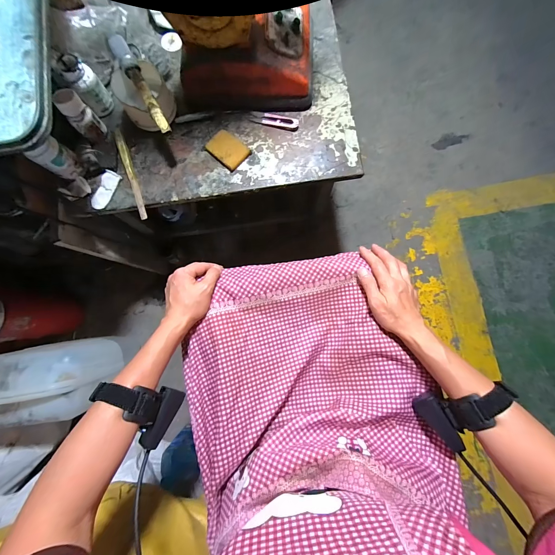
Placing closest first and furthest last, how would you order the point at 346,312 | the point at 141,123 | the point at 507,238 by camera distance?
the point at 346,312
the point at 141,123
the point at 507,238

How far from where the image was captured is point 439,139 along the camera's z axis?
0.91 m

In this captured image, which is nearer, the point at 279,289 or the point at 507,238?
the point at 279,289

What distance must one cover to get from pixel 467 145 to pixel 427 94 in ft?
0.76

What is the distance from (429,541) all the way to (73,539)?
28.3 centimetres

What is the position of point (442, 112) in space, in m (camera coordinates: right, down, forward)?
(0.586, -0.585, 0.924)

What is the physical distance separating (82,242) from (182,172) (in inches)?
9.56

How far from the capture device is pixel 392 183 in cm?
89.7

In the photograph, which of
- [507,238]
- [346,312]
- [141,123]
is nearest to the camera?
[346,312]

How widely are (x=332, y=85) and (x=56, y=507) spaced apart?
2.267 feet

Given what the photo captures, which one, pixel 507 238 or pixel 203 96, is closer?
pixel 203 96

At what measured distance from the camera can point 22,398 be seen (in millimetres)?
504

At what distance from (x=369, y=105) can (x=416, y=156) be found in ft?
0.78

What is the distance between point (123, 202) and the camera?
47.4cm

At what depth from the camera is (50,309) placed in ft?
2.63

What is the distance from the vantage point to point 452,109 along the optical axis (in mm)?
923

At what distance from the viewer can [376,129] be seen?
2.944 ft

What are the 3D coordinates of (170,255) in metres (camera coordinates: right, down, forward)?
(-0.318, -0.065, 0.772)

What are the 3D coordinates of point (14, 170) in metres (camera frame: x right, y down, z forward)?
(-0.403, -0.164, 0.398)

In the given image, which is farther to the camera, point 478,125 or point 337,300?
point 478,125

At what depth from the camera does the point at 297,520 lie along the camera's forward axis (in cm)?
22.2

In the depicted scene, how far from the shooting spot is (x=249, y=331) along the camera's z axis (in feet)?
1.31

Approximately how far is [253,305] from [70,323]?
82.9cm
